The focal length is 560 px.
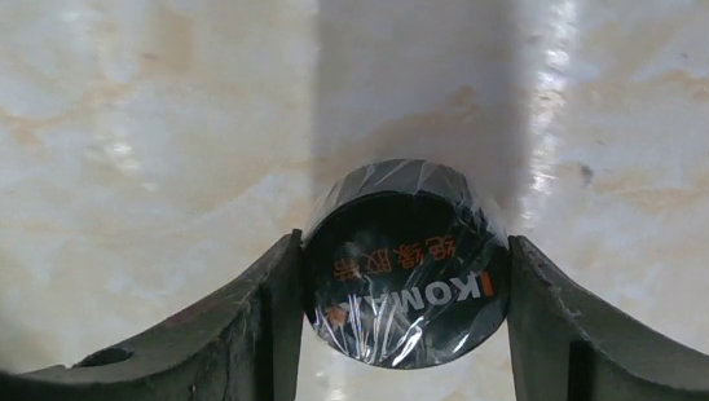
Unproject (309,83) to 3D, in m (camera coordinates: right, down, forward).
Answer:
(-0.011, -0.031, 0.148)

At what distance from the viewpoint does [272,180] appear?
0.163 metres

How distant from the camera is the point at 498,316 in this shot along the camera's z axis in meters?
0.135

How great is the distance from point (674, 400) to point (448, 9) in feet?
0.351

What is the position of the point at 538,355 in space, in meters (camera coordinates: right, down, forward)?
(0.036, 0.030, 0.107)

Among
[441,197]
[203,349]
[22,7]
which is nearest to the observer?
[203,349]

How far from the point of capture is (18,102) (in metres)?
0.162

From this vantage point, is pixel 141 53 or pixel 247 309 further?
pixel 141 53

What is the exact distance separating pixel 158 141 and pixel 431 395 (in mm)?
122

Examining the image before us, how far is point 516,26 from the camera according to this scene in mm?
133

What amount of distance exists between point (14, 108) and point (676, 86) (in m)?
0.177

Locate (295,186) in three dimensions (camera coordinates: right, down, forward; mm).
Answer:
(-16, -4, 163)

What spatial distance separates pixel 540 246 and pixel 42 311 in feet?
0.532

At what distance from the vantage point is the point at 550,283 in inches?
4.15

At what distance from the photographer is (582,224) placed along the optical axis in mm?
157

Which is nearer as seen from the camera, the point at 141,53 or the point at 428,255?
the point at 428,255

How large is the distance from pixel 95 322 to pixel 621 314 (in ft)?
0.558

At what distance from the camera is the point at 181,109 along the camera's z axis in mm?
156

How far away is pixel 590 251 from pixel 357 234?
0.250 feet

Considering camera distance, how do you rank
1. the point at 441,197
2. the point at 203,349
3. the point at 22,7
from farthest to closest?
the point at 22,7, the point at 441,197, the point at 203,349

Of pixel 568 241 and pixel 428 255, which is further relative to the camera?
pixel 568 241

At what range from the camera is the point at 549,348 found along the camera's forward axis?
0.325 ft

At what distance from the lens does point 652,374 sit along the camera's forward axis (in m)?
0.060
